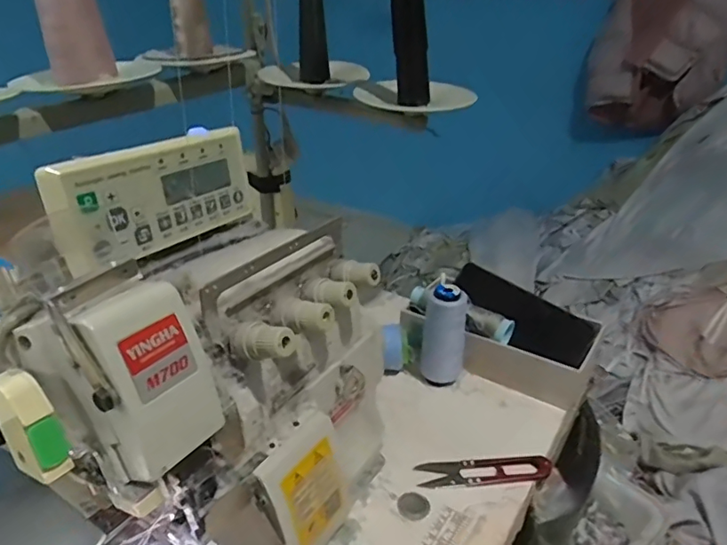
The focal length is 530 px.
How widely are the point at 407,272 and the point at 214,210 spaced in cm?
180.6

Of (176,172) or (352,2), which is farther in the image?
(352,2)

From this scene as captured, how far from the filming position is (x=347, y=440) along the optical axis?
1.458 feet

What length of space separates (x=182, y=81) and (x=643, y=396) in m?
1.370

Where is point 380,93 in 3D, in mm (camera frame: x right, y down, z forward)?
(18, -189, 558)

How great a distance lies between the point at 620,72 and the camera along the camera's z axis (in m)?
1.723

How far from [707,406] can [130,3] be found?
1.452 meters

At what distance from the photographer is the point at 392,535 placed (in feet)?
1.354

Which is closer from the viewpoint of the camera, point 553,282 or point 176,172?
point 176,172

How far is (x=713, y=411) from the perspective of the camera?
1274 millimetres

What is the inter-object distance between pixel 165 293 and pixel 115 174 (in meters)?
0.112

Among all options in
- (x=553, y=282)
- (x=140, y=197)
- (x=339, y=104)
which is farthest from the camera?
(x=553, y=282)

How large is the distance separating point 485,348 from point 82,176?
465 millimetres

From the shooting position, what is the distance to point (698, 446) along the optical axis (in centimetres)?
125.0

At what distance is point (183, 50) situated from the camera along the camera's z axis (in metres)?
0.556

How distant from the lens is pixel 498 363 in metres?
0.625

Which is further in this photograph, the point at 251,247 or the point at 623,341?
the point at 623,341

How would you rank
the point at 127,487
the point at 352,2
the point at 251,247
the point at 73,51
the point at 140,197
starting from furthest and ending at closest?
the point at 352,2
the point at 73,51
the point at 251,247
the point at 140,197
the point at 127,487

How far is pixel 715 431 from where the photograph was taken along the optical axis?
4.138 ft

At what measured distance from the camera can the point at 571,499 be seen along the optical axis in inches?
21.30

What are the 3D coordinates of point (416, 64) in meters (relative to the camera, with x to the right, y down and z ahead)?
(0.052, -0.207, 0.523)

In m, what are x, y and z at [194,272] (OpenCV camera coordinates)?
(-0.110, 0.000, 0.341)

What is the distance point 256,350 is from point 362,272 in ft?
0.336
